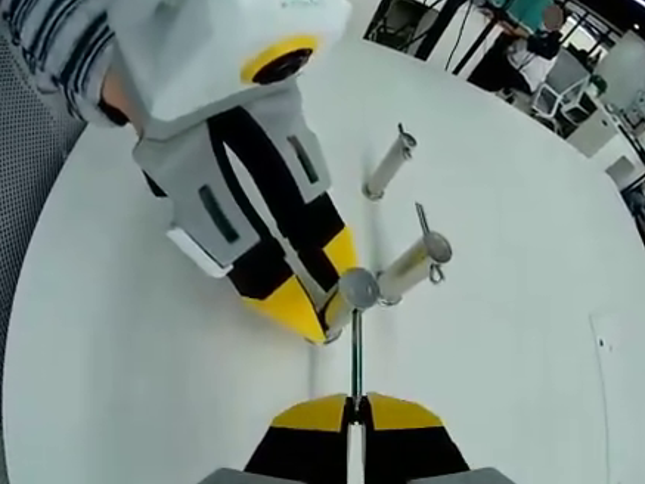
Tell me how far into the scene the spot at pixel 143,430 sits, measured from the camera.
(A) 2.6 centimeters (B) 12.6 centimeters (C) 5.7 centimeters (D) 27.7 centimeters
B

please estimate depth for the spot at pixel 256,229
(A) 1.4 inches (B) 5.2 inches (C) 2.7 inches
B

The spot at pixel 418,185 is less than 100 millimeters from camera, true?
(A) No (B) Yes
A

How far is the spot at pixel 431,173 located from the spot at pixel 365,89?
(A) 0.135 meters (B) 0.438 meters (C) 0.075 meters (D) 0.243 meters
A

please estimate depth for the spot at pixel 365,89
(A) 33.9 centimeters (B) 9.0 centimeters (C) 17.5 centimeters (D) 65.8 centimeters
A

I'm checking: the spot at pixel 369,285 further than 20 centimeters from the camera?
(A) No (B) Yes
A

